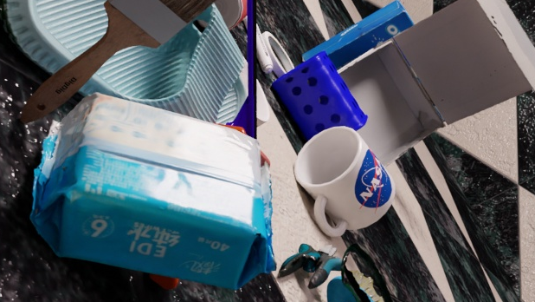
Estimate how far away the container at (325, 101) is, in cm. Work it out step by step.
Edge pixels: (310, 57), (357, 130)
Actual size ≈ 12.0 cm
Size in the image = √((357 − 310)² + (130 − 57)²) = 87 px
Focal length ≈ 790 px
Depth = focal length × actual size / size in the image = 790 × 12.0 / 87 = 109.0 cm
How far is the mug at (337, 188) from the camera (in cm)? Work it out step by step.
Edge pixels: (321, 131), (365, 227)
Actual size ≈ 12.8 cm
Size in the image = √((365 − 321)² + (227 − 131)²) = 106 px
Depth = focal length × actual size / size in the image = 790 × 12.8 / 106 = 95.4 cm
